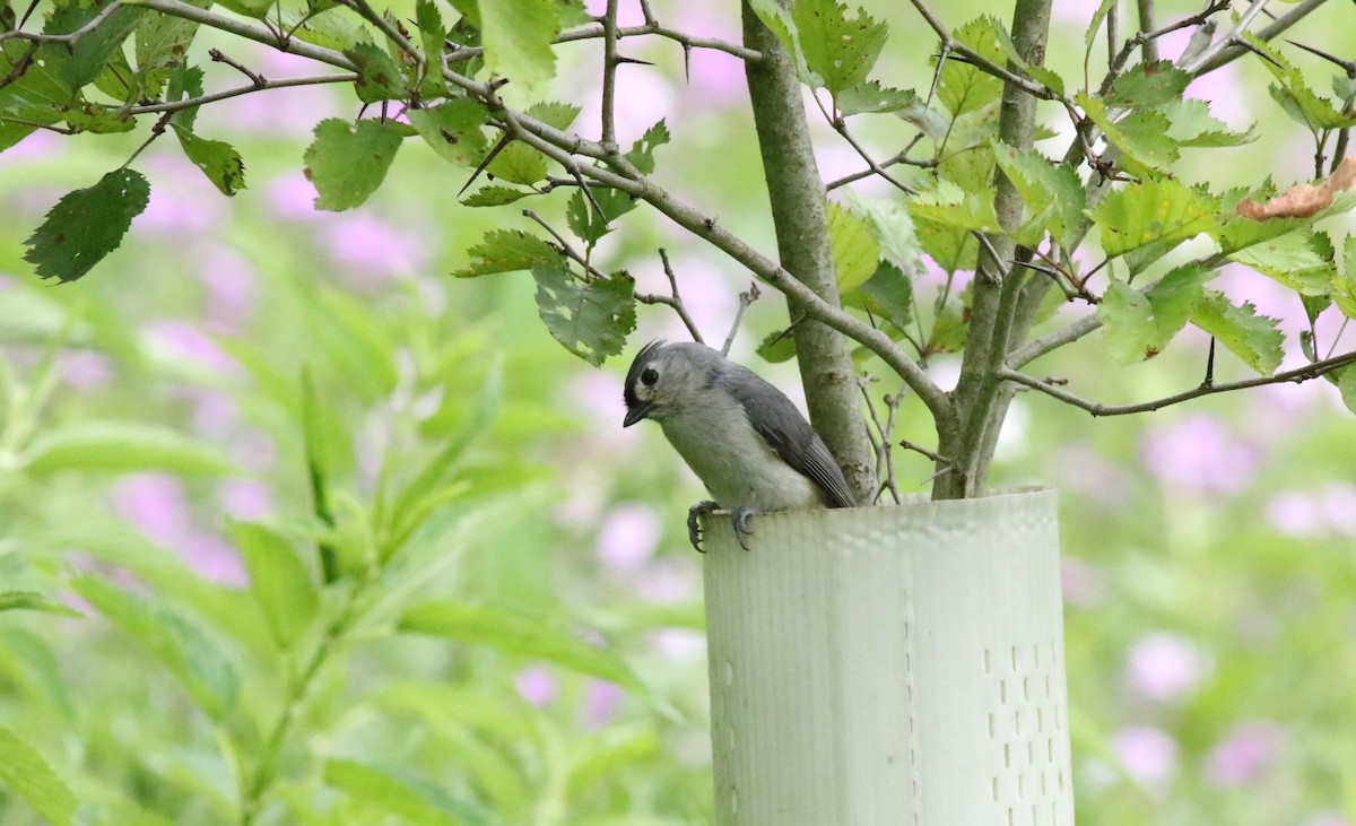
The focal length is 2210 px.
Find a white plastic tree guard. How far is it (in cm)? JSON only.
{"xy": [889, 666], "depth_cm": 64.0}
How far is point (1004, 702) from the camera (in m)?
0.647
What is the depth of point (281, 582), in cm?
82.4
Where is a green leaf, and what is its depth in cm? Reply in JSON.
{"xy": [518, 638], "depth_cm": 79.1}
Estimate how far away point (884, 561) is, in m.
0.639
